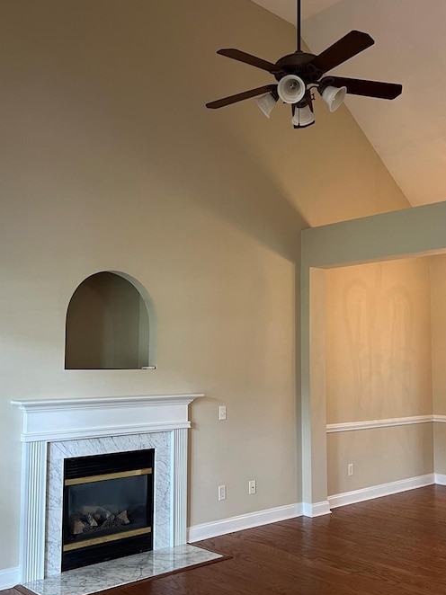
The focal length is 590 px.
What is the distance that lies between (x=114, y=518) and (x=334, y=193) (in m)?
3.94

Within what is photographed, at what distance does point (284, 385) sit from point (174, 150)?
243 cm

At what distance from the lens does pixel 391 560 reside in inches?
173

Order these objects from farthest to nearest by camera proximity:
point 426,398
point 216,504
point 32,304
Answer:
1. point 426,398
2. point 216,504
3. point 32,304

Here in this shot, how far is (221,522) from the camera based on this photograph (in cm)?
502

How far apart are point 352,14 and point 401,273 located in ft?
9.70

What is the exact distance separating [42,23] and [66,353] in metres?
2.50

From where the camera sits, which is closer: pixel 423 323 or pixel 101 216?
pixel 101 216

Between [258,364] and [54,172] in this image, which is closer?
[54,172]

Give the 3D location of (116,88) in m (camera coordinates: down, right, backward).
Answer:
(-1.64, -0.84, -4.62)

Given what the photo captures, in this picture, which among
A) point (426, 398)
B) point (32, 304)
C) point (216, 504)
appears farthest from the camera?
point (426, 398)

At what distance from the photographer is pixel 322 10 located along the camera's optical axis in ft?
19.3

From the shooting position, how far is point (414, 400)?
23.6 ft

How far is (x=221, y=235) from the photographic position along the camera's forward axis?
5.26 m

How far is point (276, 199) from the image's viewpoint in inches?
227

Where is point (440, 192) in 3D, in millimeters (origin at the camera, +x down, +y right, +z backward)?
(-1209, 2507, -6906)

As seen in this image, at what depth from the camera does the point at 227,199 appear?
5.34 m

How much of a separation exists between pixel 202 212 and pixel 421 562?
326cm

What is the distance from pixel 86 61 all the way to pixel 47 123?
0.65 meters

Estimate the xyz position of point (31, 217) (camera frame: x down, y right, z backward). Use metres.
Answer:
(-0.55, -1.33, -4.03)

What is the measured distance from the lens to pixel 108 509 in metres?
4.39

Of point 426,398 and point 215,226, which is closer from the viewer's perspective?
point 215,226

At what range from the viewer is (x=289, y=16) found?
19.5 ft
